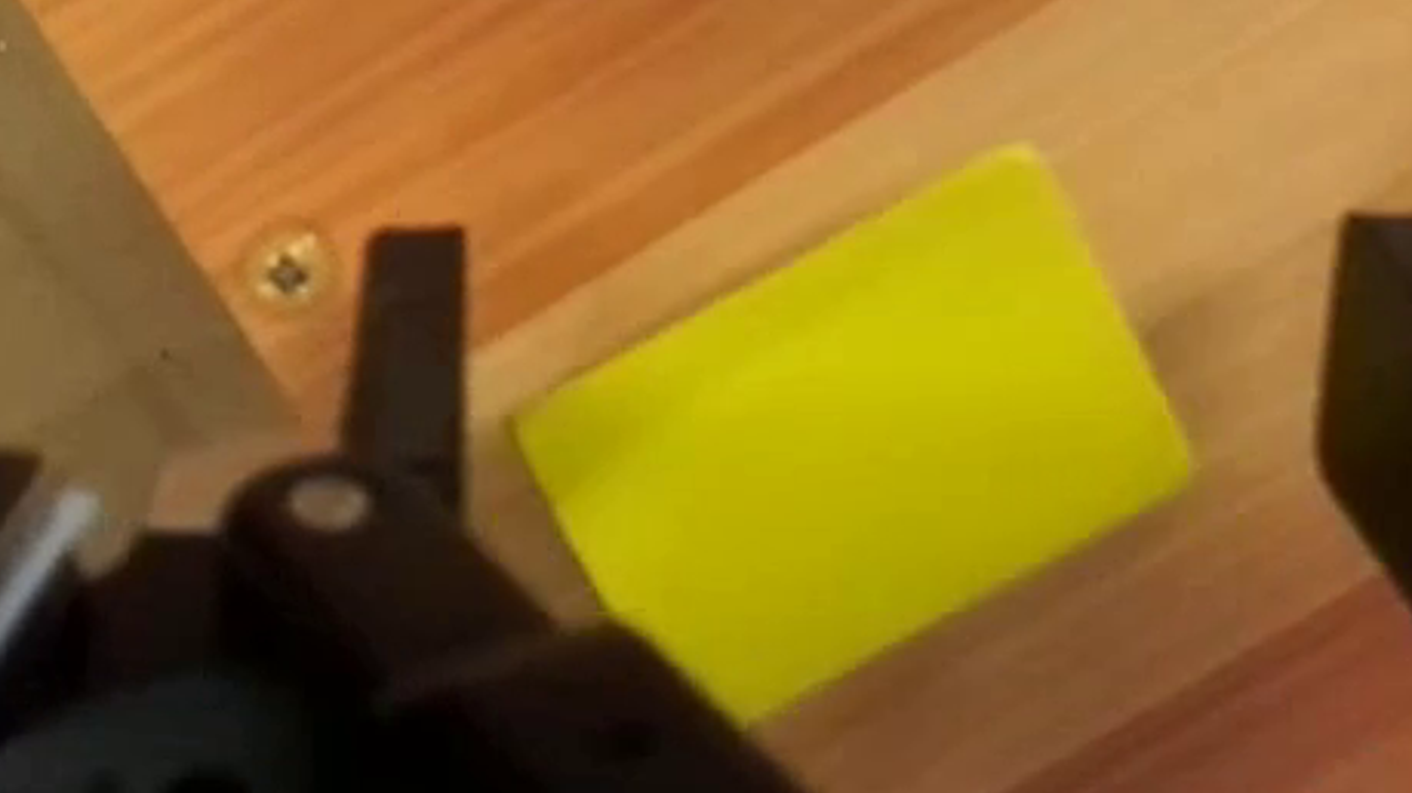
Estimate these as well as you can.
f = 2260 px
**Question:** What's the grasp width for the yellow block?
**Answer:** My estimate is 3.4 cm.

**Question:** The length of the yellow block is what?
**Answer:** Somewhere around 5.0 cm.

